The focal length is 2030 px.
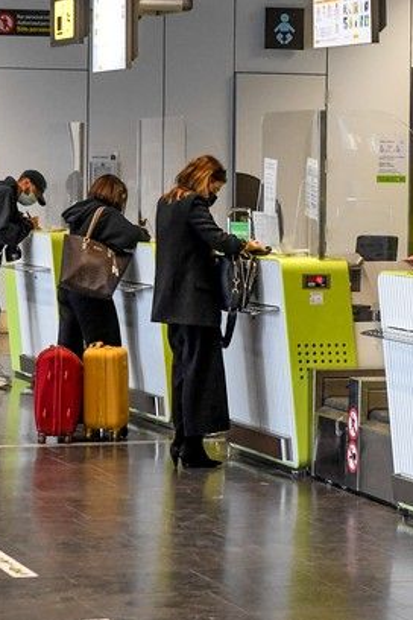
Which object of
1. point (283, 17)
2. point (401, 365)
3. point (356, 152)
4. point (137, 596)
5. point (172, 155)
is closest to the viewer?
point (137, 596)

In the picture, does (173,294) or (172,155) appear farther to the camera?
(172,155)

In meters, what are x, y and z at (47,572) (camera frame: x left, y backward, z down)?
(0.57, -7.39, 0.94)

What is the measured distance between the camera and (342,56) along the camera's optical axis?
1864cm

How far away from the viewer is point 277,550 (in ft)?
25.9

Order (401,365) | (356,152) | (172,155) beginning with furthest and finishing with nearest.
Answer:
(172,155) → (356,152) → (401,365)

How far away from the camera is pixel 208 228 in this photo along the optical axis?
9.89 m

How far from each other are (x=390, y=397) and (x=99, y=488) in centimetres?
155

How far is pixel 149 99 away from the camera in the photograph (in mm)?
18300

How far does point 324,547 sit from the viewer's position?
7969mm

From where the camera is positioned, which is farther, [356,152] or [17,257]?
[17,257]

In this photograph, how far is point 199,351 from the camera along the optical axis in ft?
33.0

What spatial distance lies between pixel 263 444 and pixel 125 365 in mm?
1146

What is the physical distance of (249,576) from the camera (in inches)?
289

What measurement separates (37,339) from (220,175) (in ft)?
14.1

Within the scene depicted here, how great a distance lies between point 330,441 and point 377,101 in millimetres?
9431

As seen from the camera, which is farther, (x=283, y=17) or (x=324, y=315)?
(x=283, y=17)

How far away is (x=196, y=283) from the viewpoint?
9.93m

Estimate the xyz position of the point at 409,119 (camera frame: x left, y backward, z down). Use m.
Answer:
(-1.88, -18.83, -1.77)

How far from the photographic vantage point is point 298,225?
34.1 ft

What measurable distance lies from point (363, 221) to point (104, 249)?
1.68 meters

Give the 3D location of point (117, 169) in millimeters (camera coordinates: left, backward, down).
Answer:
(588, -13462, -929)

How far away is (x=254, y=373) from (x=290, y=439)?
1.79 ft
